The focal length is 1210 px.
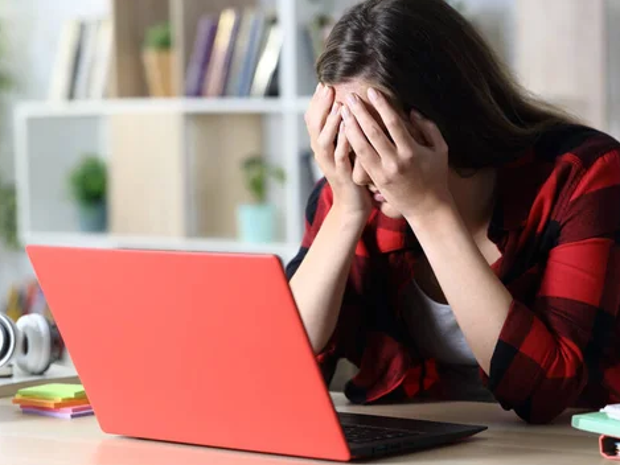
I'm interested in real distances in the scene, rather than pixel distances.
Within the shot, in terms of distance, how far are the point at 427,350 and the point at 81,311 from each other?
1.65ft

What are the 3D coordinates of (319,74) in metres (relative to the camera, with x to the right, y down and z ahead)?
(0.01, -0.18, 1.39)

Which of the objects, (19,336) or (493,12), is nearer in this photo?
(19,336)

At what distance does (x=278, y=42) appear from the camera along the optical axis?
336 centimetres

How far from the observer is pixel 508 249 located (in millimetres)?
1401

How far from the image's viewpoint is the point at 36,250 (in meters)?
1.14

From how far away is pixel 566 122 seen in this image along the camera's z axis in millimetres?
1506

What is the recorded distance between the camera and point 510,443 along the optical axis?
113cm

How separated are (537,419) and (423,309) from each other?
28cm

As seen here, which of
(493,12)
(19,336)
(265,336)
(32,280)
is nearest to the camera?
(265,336)

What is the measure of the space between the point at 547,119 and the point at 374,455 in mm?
607

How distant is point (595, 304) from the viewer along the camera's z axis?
1.27 meters

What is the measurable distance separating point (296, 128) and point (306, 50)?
0.72 feet

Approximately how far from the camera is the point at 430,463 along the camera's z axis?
40.9 inches

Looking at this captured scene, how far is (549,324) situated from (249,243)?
7.43 feet

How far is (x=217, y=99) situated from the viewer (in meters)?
3.46

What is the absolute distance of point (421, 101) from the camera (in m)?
1.34

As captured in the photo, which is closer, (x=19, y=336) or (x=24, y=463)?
(x=24, y=463)

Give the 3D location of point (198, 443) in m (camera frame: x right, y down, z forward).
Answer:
(-0.10, 0.20, 1.13)

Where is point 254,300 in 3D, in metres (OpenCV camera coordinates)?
(-0.05, 0.06, 1.00)

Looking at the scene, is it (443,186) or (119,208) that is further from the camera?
(119,208)

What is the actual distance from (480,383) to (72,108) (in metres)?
2.51

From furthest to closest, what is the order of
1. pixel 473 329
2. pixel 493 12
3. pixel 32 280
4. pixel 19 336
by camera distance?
pixel 32 280, pixel 493 12, pixel 19 336, pixel 473 329
